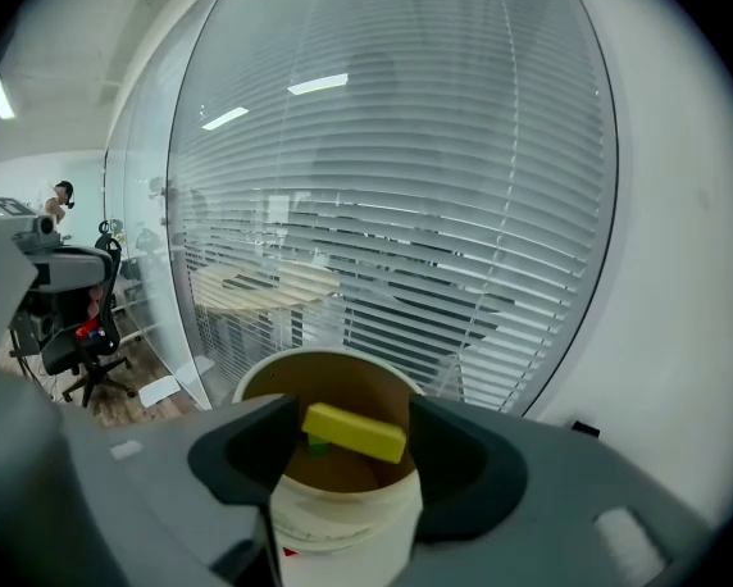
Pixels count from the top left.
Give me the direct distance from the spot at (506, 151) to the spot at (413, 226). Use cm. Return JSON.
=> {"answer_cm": 18.4}
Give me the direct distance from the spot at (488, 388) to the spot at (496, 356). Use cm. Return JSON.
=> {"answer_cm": 6.8}
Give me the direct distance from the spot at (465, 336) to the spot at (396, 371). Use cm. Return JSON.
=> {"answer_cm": 16.3}
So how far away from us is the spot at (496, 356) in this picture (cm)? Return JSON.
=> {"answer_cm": 29.8}
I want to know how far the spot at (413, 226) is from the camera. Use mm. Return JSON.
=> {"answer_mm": 288}
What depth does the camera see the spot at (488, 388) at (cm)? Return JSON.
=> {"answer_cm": 30.9}
